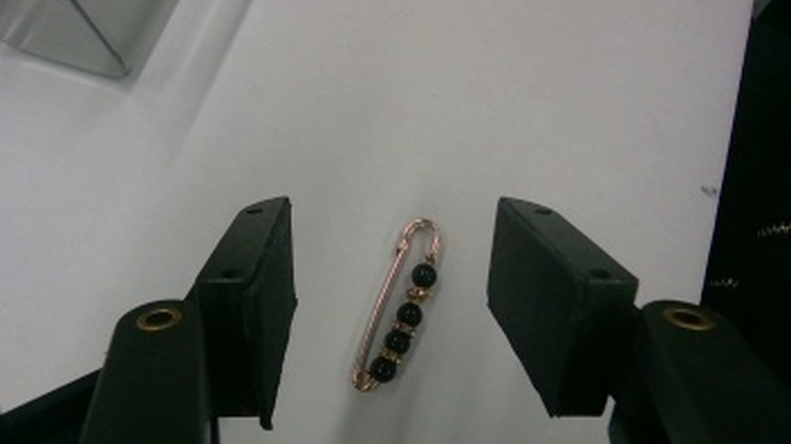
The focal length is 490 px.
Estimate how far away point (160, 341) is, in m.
0.07
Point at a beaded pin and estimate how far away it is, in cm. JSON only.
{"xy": [379, 375], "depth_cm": 14.0}
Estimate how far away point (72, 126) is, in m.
0.17
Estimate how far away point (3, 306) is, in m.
0.15
